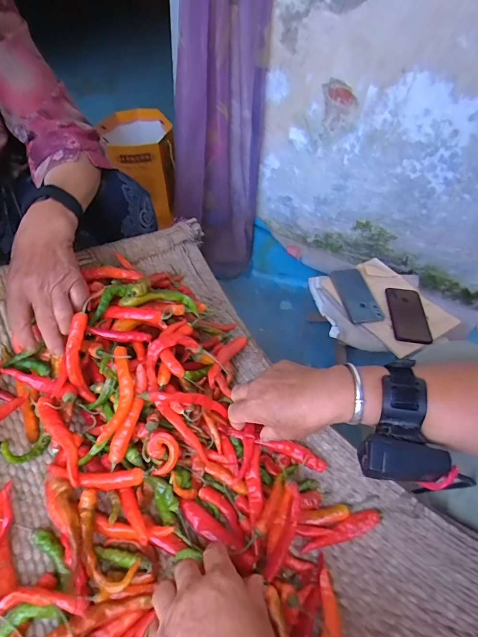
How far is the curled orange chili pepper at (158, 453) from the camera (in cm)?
38.3
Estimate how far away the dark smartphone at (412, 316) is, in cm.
81.5
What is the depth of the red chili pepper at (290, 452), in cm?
40.8
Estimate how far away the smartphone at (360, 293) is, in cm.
85.0
